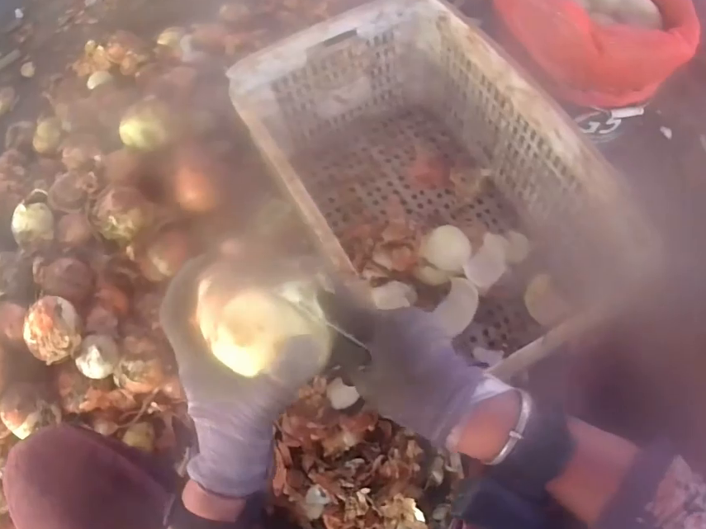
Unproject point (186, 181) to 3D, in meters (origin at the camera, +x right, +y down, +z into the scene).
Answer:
(-0.255, -0.134, 0.758)

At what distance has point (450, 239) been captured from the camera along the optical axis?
76.5 cm

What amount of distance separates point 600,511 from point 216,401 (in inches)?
10.76

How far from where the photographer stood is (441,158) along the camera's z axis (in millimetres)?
880

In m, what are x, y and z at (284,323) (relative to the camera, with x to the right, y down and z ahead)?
(-0.041, 0.036, 0.303)

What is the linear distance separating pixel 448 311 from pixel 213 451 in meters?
0.517

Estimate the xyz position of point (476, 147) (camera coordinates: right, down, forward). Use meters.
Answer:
(0.221, -0.205, 0.859)

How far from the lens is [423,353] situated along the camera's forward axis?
12.79 inches

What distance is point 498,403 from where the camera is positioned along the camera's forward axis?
32.1 centimetres

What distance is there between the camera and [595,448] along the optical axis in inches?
11.44

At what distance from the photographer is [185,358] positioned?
31.2cm

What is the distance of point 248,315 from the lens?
30.0 cm

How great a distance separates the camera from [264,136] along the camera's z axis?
608mm

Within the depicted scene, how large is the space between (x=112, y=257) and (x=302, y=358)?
0.541 meters

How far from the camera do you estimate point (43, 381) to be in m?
0.607
